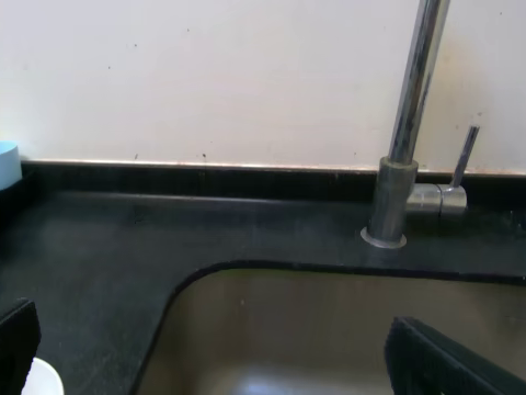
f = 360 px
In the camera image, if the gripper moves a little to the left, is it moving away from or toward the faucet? away from
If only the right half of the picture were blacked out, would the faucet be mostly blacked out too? yes
